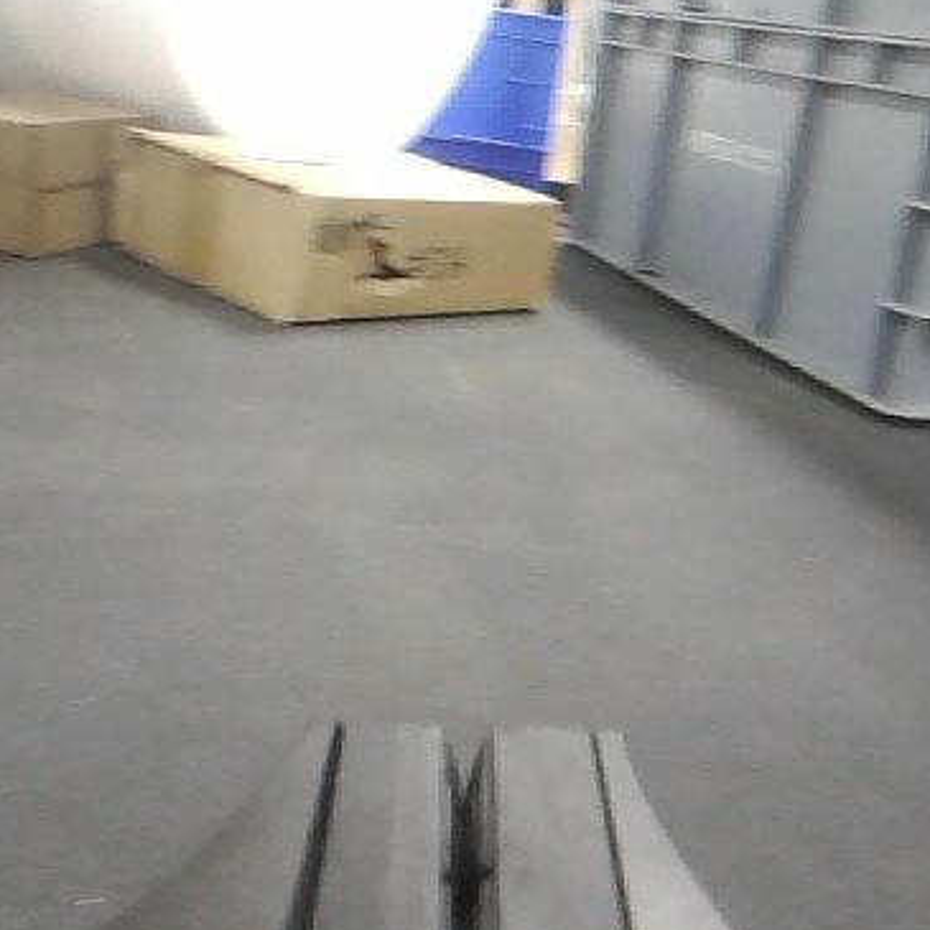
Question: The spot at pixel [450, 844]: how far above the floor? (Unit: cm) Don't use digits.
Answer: sixteen centimetres

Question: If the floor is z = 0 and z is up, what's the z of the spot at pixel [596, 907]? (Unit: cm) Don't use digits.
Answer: sixteen centimetres

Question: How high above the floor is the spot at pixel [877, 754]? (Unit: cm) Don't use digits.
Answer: zero centimetres

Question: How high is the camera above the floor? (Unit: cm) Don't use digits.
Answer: twenty-one centimetres

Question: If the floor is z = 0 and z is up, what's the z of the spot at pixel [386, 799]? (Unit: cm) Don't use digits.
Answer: fifteen centimetres

